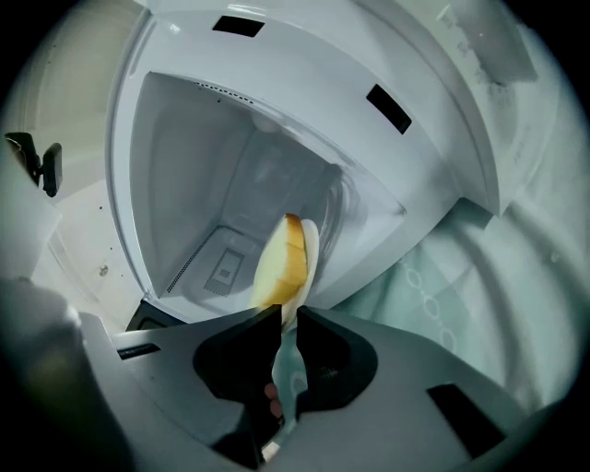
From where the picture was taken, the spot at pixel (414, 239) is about 80 millimetres away.
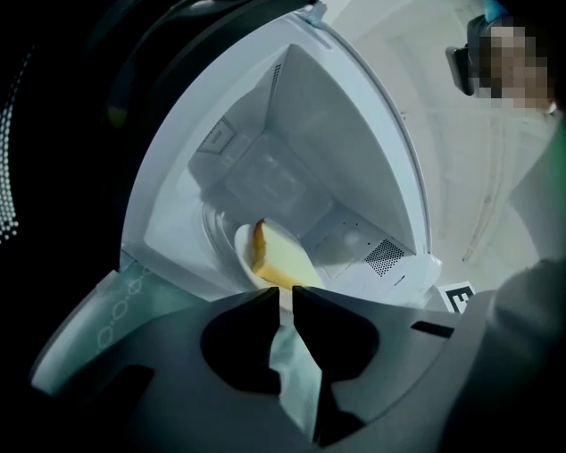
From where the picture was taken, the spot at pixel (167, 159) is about 62 millimetres away.
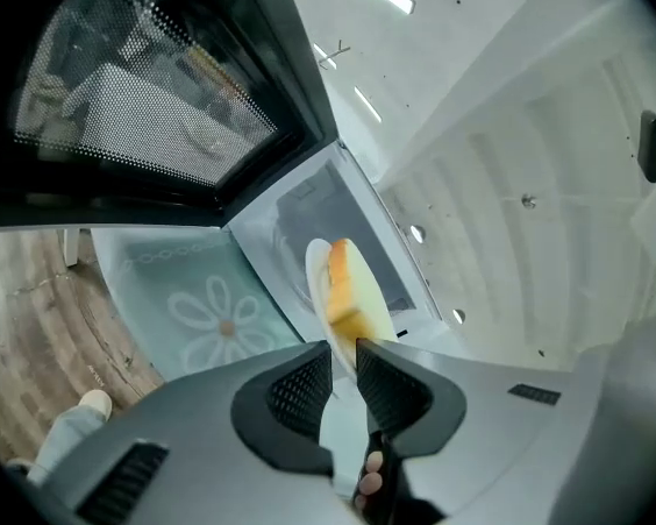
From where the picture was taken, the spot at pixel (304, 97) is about 125 millimetres away.
